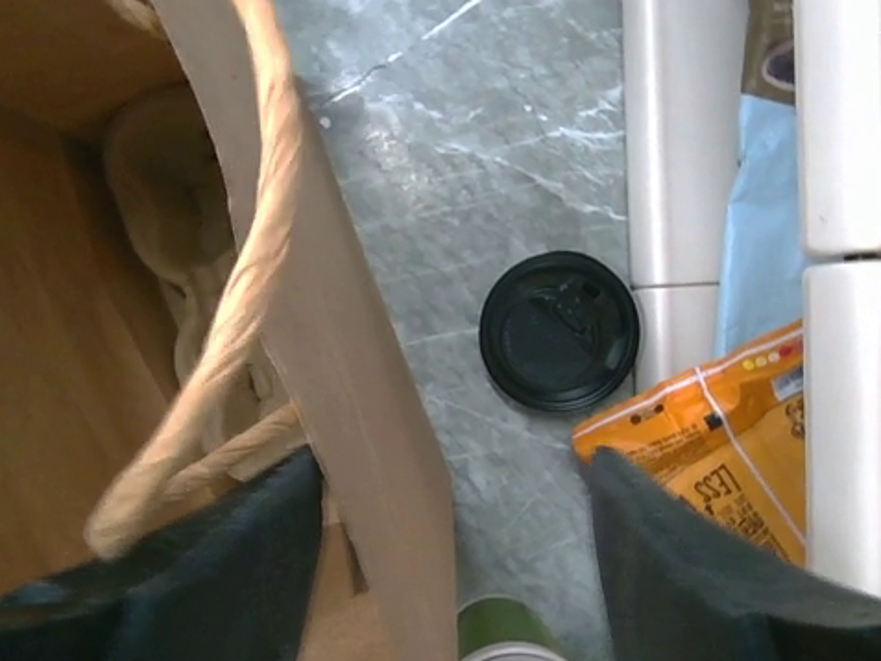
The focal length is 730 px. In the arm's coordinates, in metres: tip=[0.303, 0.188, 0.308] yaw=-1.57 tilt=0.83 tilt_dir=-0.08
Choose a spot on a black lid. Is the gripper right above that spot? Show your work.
Black lid: pixel (560, 320)
Going straight down, the gripper lands at: (438, 376)
Gap right in the image ~ 0.071 m
Gap up in the image ~ 0.034 m
Image right, in the arm's axes = (cos(yaw), sin(yaw)) = (cos(-1.57), sin(-1.57)) = (0.001, -1.000)
Image up, in the arm's axes = (-sin(yaw), cos(yaw)) = (1.000, 0.001)
Move = gap right * image right + gap up * image up = 0.071 * (0.001, -1.000) + 0.034 * (1.000, 0.001) = (0.034, -0.071) m
New position = tip + move = (0.303, 0.188) + (0.034, -0.071) = (0.337, 0.117) m
Distance to move = sqrt(0.034**2 + (-0.071)**2) = 0.079 m
Lined up (within 0.02 m)? 0.079 >= 0.02, so no
